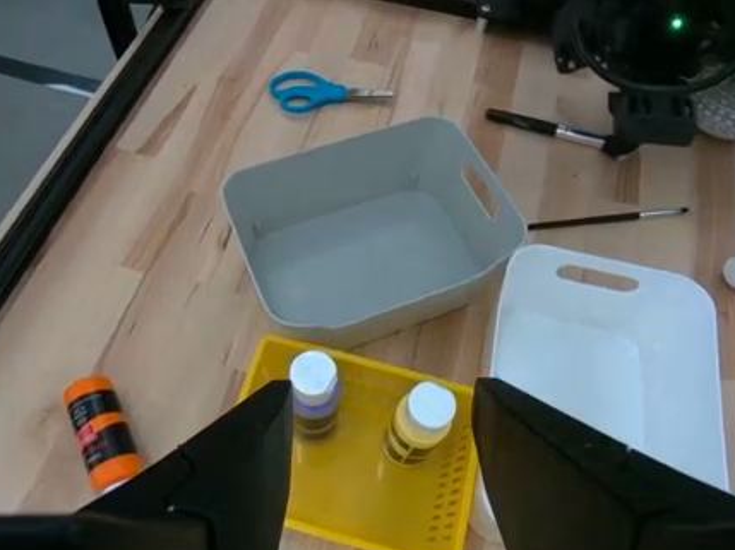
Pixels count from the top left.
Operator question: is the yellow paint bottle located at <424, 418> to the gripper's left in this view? No.
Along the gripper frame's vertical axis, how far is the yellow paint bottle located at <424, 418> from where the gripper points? Down: 10.5 centimetres.
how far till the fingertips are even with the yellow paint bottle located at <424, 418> 17.0 centimetres.
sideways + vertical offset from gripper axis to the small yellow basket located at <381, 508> Right: 1.6 centimetres, down: 19.9 centimetres.
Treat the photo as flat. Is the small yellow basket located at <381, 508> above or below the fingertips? Below.
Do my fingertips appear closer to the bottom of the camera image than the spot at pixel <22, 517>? No.
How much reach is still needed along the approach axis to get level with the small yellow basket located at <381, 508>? 21.2 centimetres.
